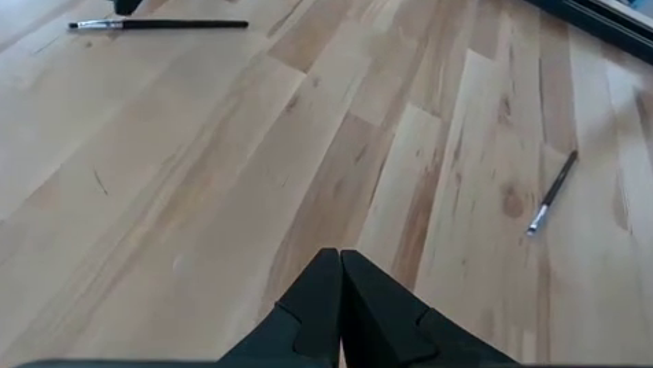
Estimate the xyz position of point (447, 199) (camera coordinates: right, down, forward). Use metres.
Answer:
(0.090, 0.012, 0.336)

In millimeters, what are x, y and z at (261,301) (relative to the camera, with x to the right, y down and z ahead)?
(-36, 64, 240)

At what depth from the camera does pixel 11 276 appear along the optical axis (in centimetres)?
20.4

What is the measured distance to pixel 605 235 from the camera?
14.70 inches

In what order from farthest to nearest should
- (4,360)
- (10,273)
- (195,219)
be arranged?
(195,219) → (10,273) → (4,360)

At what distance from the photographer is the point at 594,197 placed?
0.402 meters

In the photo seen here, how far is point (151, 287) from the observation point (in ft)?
0.735

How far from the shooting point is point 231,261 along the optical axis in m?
0.248

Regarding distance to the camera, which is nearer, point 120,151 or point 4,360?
point 4,360

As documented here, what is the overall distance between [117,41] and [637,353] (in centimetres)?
42.6

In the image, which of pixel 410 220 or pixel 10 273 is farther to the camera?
pixel 410 220

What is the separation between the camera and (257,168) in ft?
0.965

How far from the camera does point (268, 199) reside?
28.2 cm

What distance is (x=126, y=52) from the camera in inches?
12.44

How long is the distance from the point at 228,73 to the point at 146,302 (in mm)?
188

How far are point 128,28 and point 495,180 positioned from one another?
1.025 feet

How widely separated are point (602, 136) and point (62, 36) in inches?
19.84

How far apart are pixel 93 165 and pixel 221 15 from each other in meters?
0.187

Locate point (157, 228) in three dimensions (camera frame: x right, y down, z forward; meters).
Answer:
(-0.095, 0.025, 0.245)

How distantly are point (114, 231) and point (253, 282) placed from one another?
80mm

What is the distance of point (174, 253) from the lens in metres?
0.239

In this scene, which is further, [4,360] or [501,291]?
[501,291]

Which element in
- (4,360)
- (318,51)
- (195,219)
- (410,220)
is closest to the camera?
(4,360)
